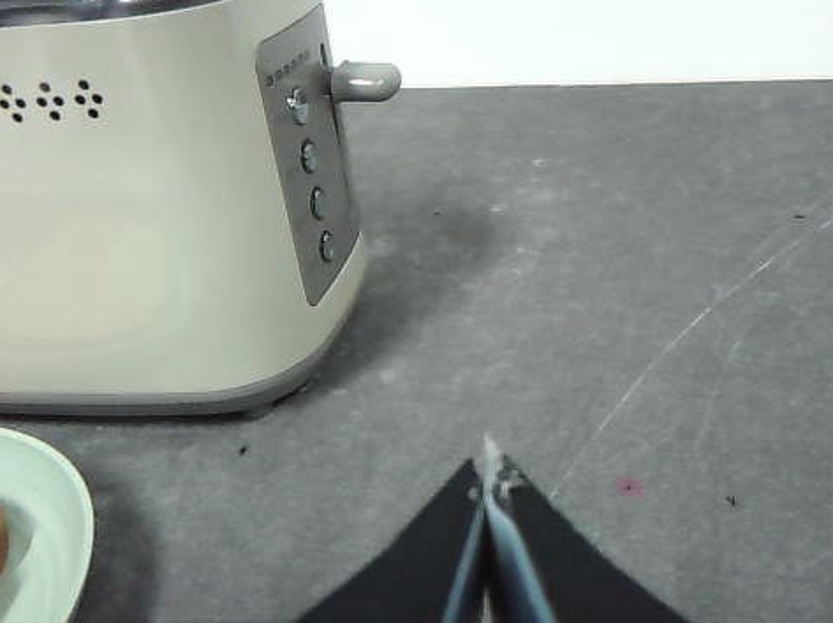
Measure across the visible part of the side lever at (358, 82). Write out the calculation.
Physical size ~ 3.1 cm
Edge pixels: (330, 82), (402, 82)
Size in the image = 402 - 330 = 72 px
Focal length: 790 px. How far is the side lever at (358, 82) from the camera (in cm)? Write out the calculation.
Distance from the camera = focal length * physical size / size in the image = 790 * 3.1 / 72 = 34.0 cm
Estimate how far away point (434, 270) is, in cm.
45.8
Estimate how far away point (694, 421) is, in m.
0.33
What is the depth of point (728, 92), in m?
0.69
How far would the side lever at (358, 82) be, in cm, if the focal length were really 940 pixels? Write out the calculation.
Distance from the camera = focal length * physical size / size in the image = 940 * 3.1 / 72 = 40.5 cm
